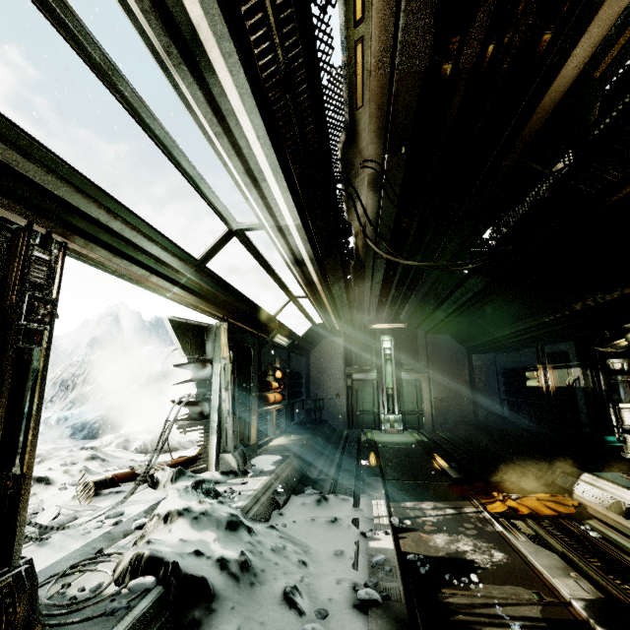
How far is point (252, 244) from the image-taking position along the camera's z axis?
475cm

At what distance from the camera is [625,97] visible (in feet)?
9.27

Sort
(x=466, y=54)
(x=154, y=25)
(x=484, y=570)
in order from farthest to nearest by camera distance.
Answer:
(x=484, y=570) > (x=466, y=54) > (x=154, y=25)

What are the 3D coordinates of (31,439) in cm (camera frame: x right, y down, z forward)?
(-199, 87, 220)

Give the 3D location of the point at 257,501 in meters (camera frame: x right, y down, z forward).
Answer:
(-0.82, 2.64, 4.46)

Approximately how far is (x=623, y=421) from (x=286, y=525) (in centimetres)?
545

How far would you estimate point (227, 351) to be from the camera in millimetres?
5625

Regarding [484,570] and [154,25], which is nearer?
[154,25]

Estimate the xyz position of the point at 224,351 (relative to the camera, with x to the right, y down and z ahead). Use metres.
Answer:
(-1.61, 0.66, 5.63)

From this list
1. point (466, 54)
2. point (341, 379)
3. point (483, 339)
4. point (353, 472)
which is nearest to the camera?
point (466, 54)

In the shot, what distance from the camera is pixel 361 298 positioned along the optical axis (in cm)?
1012

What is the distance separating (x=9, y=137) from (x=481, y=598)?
5.26 m

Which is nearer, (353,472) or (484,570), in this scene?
(484,570)

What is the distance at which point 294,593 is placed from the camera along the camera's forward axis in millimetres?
2729

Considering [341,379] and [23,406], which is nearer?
[23,406]

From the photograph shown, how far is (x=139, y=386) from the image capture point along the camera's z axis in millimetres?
17844

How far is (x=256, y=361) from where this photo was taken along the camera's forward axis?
7340mm

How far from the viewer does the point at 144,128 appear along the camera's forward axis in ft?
8.27

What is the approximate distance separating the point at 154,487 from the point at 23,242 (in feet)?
13.3

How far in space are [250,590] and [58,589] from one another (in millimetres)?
1487

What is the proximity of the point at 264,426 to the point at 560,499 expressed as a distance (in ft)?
20.2

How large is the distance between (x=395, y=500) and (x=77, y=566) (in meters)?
4.54

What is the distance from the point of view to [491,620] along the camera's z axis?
8.89 ft
